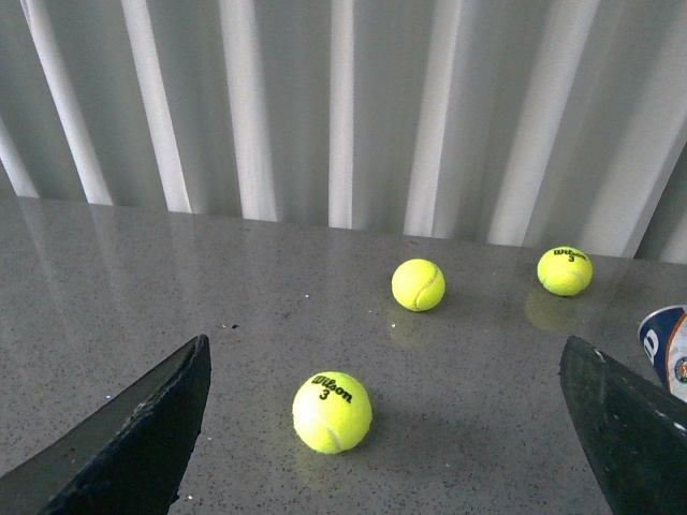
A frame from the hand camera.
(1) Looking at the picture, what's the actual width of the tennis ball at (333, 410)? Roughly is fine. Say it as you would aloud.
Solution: Seven centimetres.
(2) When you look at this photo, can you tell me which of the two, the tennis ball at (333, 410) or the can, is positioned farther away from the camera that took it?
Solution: The can.
